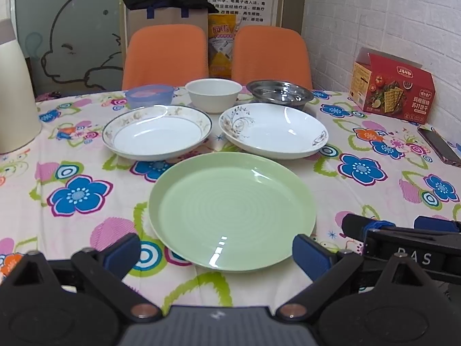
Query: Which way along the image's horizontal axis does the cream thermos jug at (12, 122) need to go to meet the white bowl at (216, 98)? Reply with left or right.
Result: right
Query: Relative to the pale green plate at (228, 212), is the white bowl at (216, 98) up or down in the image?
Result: up
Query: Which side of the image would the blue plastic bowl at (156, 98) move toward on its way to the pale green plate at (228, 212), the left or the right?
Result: right
